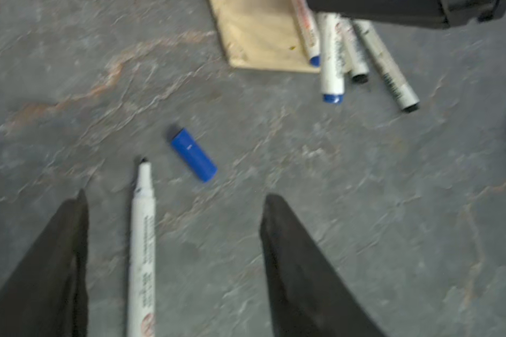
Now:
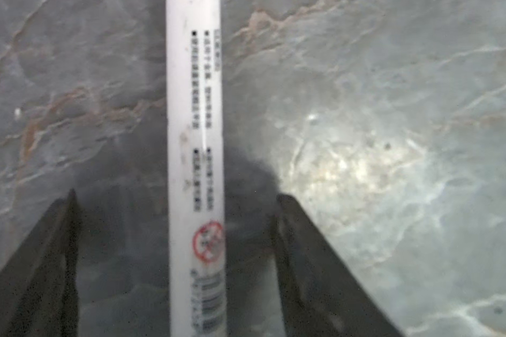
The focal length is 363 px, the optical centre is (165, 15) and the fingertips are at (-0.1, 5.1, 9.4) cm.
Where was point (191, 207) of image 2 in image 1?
[141, 304]
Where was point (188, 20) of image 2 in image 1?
[143, 212]
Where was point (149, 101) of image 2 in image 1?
[119, 256]
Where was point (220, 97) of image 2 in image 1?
[154, 249]
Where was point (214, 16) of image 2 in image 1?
[153, 211]
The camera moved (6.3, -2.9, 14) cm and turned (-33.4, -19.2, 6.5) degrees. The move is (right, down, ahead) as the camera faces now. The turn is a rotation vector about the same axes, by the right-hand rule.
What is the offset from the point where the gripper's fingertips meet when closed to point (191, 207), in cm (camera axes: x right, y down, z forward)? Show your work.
In image 1: (141, 304)
Lens distortion: small, but non-square pixels can throw off triangulation
Depth by eye ≈ 8.7 cm
Right of the camera ≈ 0.6 cm
Down from the camera ≈ 4.3 cm
Offset = (right, down, depth) - fingertips = (0.6, 4.3, 8.7) - (-0.1, 5.1, 9.4) = (0.7, -0.8, -0.7) cm
Between the fingers? maybe
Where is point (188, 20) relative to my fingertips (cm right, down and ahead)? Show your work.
In image 1: (143, 212)
Lens distortion: small
Without the rotation = (143, 212) rotated by (33.4, 19.2, -6.5) degrees = (275, -20)
Shift in x = 275 - 188 = 87 px
Pixels from centre = 275 - 165 = 110 px
Depth = (focal length × move right - pixels from centre × move ahead) / shift = (363 × 6.3 - 110 × 14) / 87 = (2286.9 - 1540) / 87 = 746.9 / 87 = 8.6 cm
Right of the camera = (x - centre x) × depth / focal length = (188 - 165) × 8.6 / 363 = 0.5 cm
Down from the camera = (y - centre y) × depth / focal length = (20 - 15) × 8.6 / 363 = 0.1 cm
Offset = (right, down, depth) - fingertips = (0.5, 0.1, 8.6) - (-0.1, 5.1, 9.4) = (0.6, -5.0, -0.8) cm
Between the fingers? no
